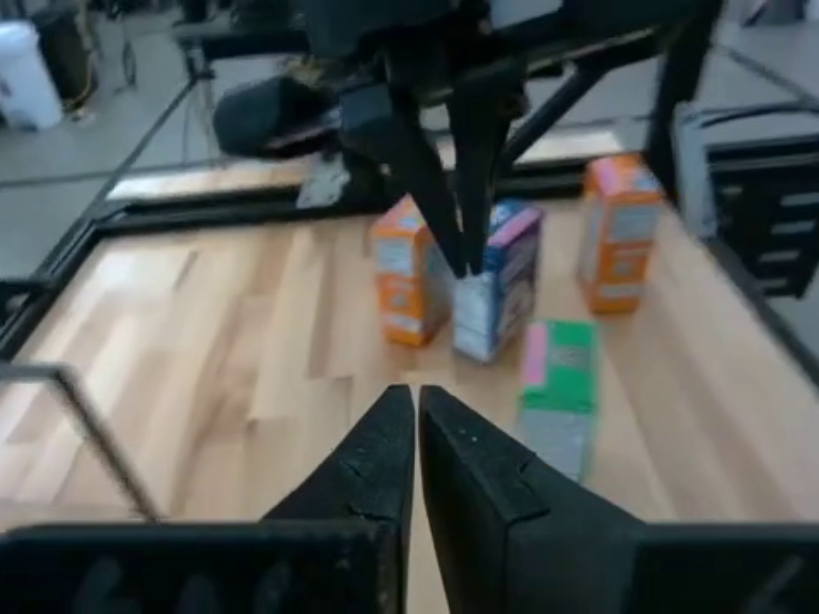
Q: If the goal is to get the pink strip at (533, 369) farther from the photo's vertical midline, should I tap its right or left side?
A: Left
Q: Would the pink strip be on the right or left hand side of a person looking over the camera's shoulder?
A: Right
